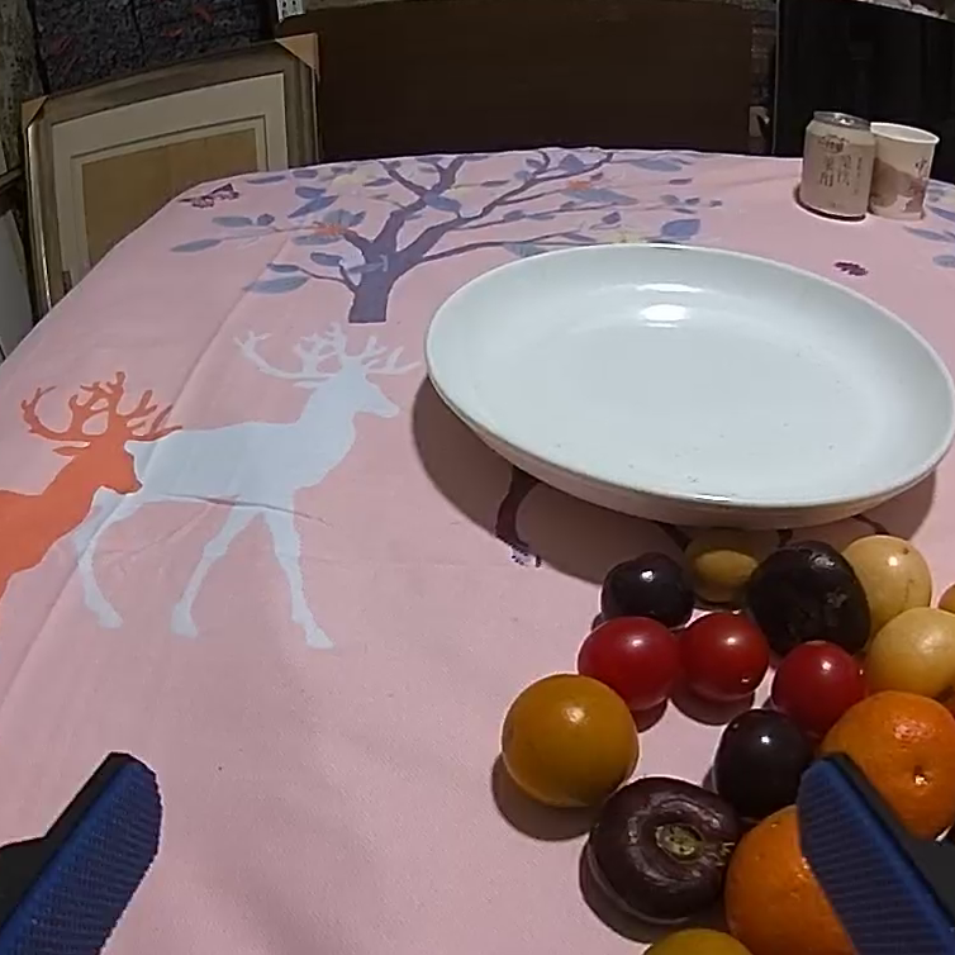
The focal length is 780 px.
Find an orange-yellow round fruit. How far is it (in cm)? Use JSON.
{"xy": [568, 731], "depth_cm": 20.4}
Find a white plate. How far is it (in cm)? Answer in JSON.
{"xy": [666, 383], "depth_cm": 37.5}
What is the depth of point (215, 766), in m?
0.23
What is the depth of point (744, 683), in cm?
23.1
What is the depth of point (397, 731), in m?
0.24
